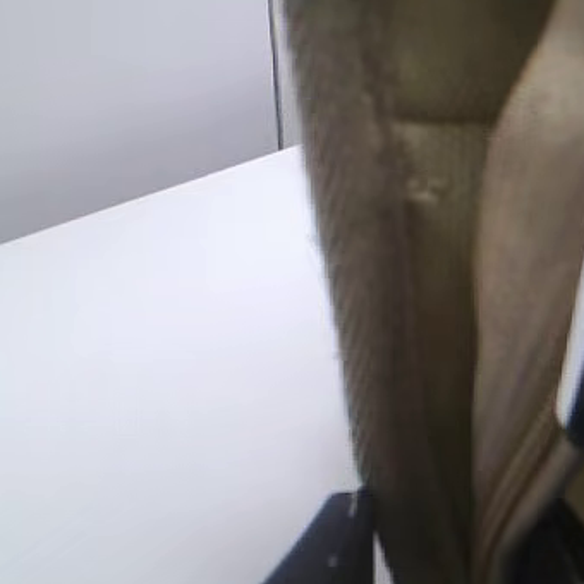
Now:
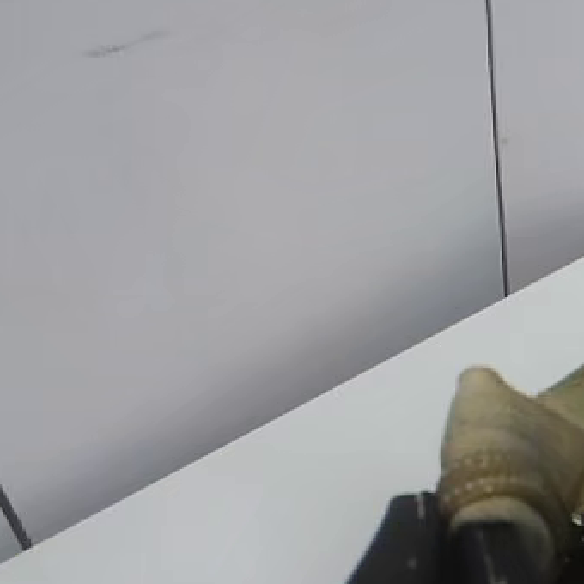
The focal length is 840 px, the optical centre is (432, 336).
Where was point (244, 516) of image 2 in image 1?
out of view
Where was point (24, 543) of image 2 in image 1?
out of view
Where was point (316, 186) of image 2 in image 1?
out of view
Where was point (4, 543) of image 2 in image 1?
out of view
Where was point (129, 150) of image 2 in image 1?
out of view
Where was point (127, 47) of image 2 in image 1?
out of view
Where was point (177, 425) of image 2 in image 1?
out of view
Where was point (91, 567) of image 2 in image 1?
out of view
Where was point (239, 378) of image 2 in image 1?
out of view
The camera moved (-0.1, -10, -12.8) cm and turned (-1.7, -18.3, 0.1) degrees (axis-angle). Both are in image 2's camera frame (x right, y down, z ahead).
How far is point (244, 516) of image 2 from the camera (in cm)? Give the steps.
Same point in image 1: out of view, so can't triangulate
Depth by eye ≈ 43.9 cm
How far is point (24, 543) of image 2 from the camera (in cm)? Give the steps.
Same point in image 1: out of view, so can't triangulate
Depth by eye ≈ 46.7 cm
